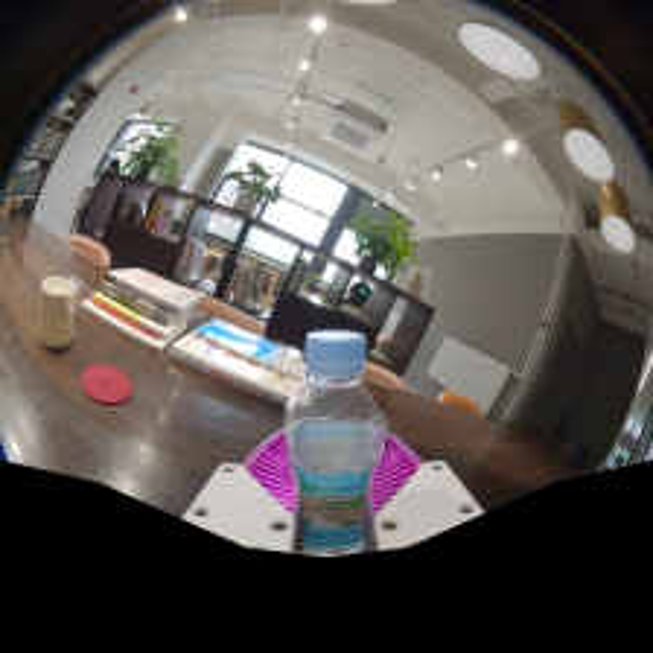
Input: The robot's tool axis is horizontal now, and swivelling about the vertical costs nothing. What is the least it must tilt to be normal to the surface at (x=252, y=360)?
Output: 86°.
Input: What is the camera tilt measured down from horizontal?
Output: 7°.
